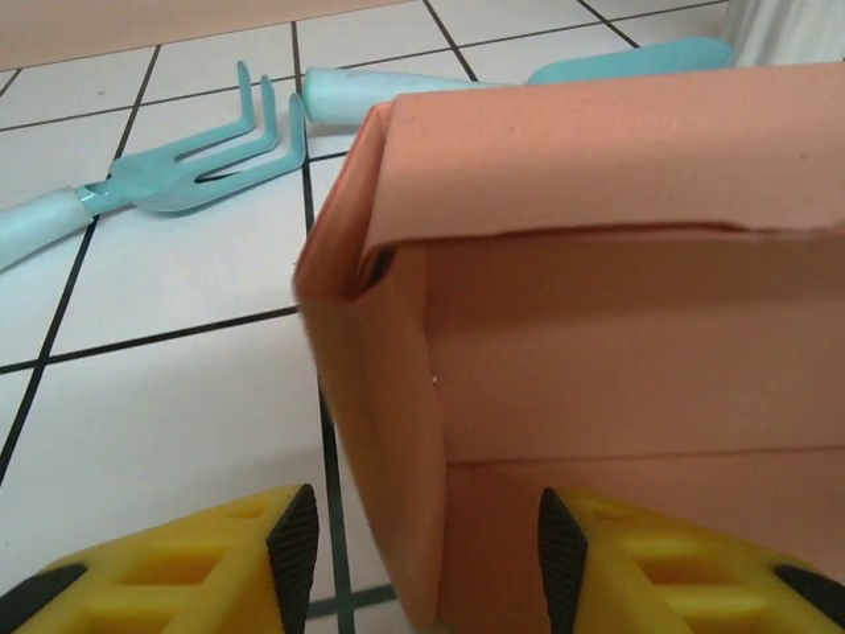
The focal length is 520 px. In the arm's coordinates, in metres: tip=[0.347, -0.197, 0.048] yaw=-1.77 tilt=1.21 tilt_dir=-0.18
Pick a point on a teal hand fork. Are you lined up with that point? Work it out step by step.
Teal hand fork: at (172, 178)
Where the gripper would land if lowered vertically: (427, 510)
Error right in the image ≈ -0.120 m
Error up in the image ≈ 0.176 m
Image right, in the arm's axes = (cos(yaw), sin(yaw)) = (cos(-1.77), sin(-1.77)) = (-0.198, -0.980)
Image up, in the arm's axes = (-sin(yaw), cos(yaw)) = (0.980, -0.198)
Move = error right · image right + error up · image up = -0.120 · (-0.198, -0.980) + 0.176 · (0.980, -0.198) = (0.196, 0.083) m
Target = tip + move = (0.347, -0.197) + (0.196, 0.083) = (0.543, -0.114) m
Length of the move = √(0.196² + 0.083²) = 0.213 m
Lined up (within 0.02 m)? 0.213 ≥ 0.02, so no
